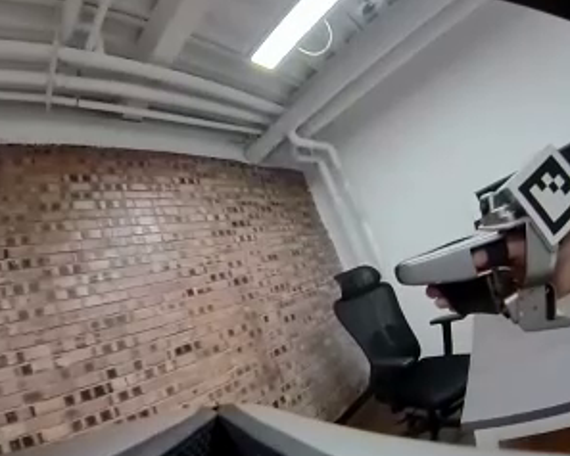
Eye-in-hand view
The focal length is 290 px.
> From where the camera stands, is the spot at pixel 25,363 or the spot at pixel 400,230 closer?
Should be the spot at pixel 25,363.
> Work out how far the spot at pixel 171,269 is from the spot at pixel 344,148.
Looks like 197 centimeters.
> What distance is there between the spot at pixel 304,378 and the spot at pixel 83,29?
The distance is about 260 centimeters.
